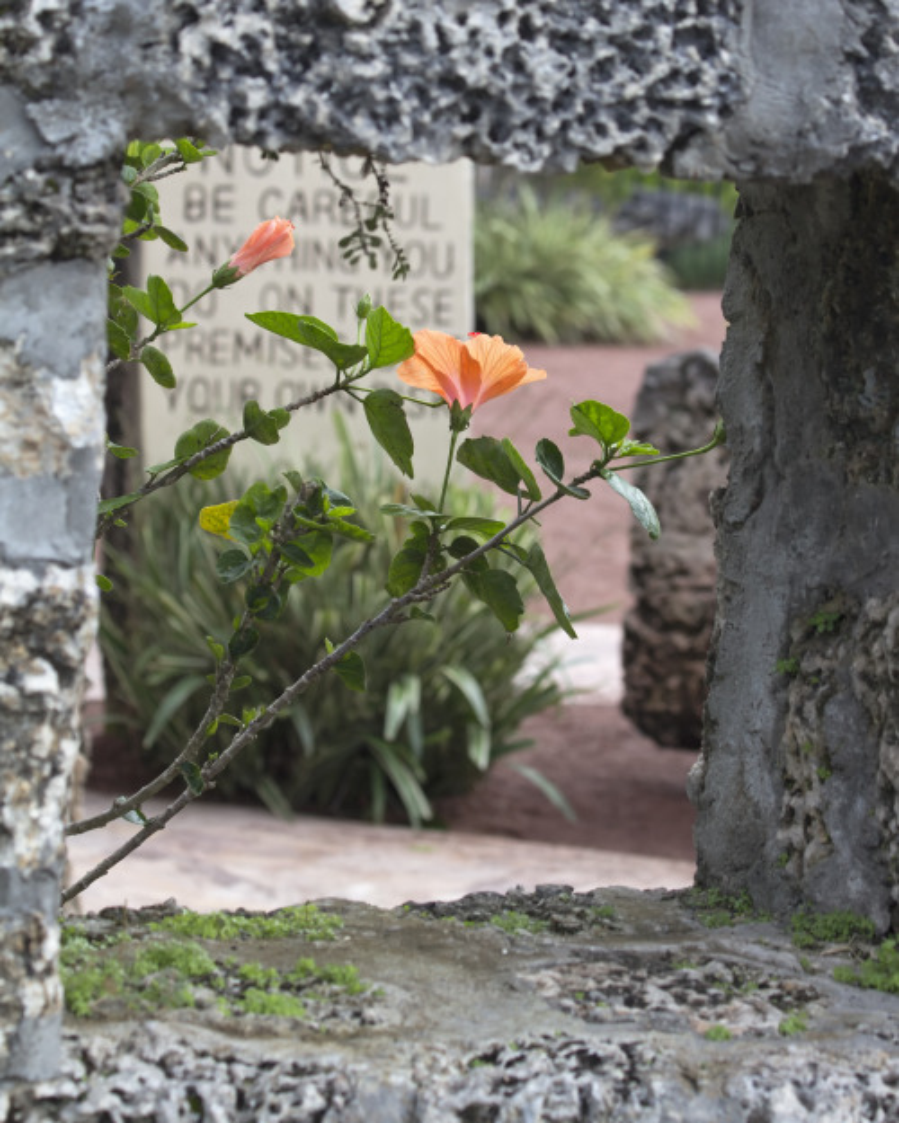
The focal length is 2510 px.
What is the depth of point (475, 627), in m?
4.70
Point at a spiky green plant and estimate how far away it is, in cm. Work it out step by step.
Pixel: (331, 725)
Opposite edges: (112, 595), (558, 793)
Size in pixels = sqrt((558 - 112)^2 + (793 - 595)^2) = 488 px
Physical size ≈ 90.7 cm
Depth = focal length * physical size / size in pixels = 2510 * 90.7 / 488 = 466.5 cm
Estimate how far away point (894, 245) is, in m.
2.39
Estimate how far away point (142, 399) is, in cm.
493.5
